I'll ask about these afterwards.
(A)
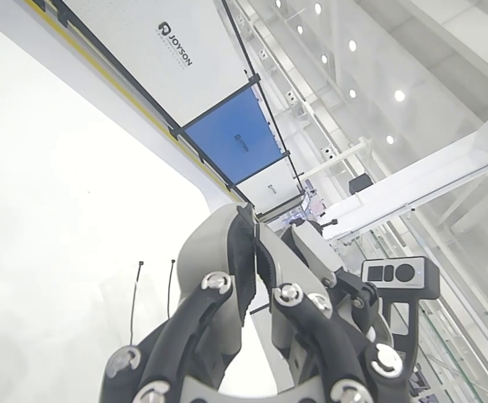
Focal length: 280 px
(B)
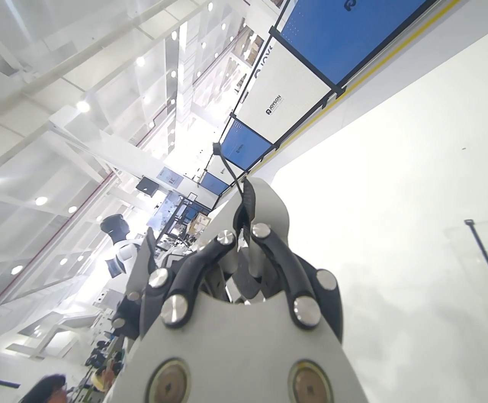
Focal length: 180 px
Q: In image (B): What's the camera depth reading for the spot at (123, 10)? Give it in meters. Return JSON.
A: {"estimate_m": 3.31}
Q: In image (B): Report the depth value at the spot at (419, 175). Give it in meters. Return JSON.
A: {"estimate_m": 0.25}
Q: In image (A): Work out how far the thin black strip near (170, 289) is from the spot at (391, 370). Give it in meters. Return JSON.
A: {"estimate_m": 0.39}
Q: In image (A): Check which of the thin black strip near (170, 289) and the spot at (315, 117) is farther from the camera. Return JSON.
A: {"estimate": "spot at (315, 117)"}
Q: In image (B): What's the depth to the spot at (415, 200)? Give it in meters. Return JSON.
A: {"estimate_m": 0.24}
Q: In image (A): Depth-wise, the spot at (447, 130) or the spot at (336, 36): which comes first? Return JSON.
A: {"estimate": "spot at (447, 130)"}
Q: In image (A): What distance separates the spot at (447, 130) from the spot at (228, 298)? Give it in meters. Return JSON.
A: {"estimate_m": 4.42}
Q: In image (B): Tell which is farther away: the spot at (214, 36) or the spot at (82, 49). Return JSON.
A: {"estimate": "spot at (214, 36)"}
